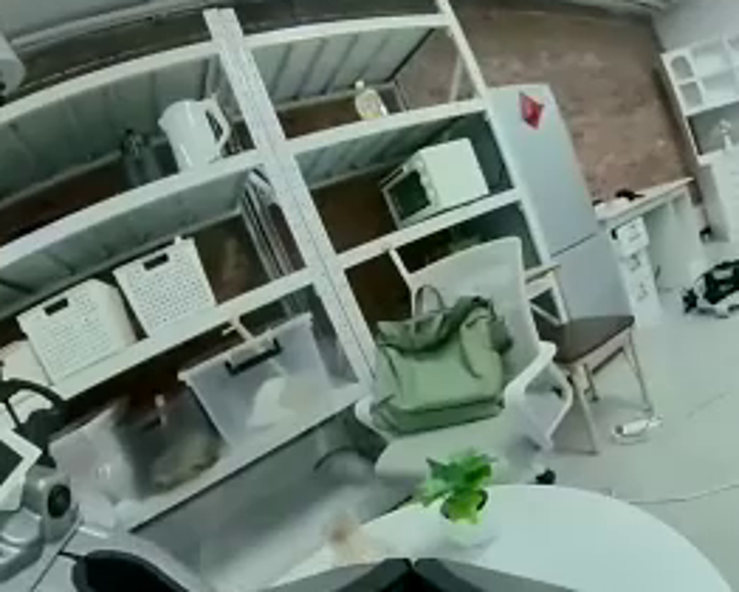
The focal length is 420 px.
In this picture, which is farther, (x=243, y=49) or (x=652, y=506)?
(x=243, y=49)

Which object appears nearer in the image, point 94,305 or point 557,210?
point 94,305

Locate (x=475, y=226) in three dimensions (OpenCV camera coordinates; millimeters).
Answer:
(499, -338, 2003)

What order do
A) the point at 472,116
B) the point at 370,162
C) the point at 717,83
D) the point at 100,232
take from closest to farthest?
the point at 100,232 → the point at 472,116 → the point at 370,162 → the point at 717,83

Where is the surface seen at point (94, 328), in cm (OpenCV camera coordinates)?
(-77.6, 7.3, 111.7)

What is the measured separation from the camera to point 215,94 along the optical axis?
1.646 metres

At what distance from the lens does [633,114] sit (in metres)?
3.262

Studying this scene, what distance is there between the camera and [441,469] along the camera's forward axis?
39.4cm

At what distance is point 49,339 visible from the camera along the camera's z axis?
1.068m

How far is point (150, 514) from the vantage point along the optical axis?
109.8 centimetres

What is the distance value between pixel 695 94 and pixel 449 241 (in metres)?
3.311

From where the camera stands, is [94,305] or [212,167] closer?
[94,305]

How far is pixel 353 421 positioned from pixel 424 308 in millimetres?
881

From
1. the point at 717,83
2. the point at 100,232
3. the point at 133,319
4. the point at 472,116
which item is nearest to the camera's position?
the point at 100,232

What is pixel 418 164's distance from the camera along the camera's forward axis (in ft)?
5.470

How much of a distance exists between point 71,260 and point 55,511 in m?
1.558

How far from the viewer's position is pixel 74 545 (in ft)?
0.582

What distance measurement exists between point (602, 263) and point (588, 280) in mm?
171

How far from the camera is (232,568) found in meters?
1.403

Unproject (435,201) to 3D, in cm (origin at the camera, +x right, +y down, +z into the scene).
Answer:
(25.7, -37.8, 167.8)

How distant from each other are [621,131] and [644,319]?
6.142 ft

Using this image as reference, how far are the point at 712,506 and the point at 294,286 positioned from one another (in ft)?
4.619

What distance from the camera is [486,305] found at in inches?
48.50
